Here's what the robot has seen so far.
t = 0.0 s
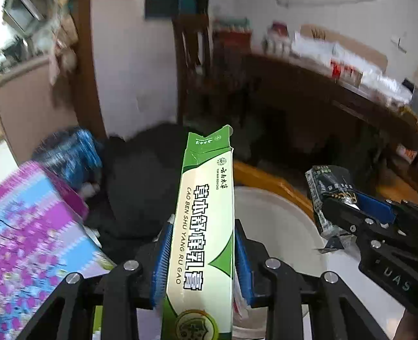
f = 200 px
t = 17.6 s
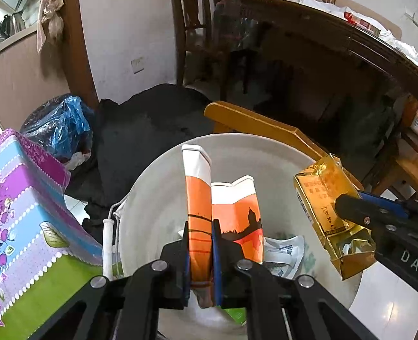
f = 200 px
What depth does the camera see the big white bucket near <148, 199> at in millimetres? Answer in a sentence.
Relative to the camera, the big white bucket near <148, 199> sits at a depth of 197 mm.
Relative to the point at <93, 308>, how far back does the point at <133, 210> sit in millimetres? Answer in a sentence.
Relative to the point at <93, 308>, the point at <133, 210> is further back by 129 mm.
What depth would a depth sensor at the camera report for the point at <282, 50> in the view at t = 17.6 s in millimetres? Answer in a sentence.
The range from the camera to the point at <282, 50> in the view at t = 17.6 s is 553 mm.
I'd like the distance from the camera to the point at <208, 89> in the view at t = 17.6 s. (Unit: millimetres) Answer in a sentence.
The range from the camera to the point at <208, 89> in the view at t = 17.6 s is 1497 mm.
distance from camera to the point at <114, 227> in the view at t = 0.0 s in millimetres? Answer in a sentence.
From where the picture was taken, the point at <114, 227> in the view at t = 0.0 s is about 774 mm away.
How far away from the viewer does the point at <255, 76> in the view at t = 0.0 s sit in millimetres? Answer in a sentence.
The scene depth at the point at <255, 76> in the view at t = 0.0 s is 575 mm.
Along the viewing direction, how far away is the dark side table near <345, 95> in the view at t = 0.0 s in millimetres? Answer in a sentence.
The depth of the dark side table near <345, 95> in the view at t = 0.0 s is 435 mm.
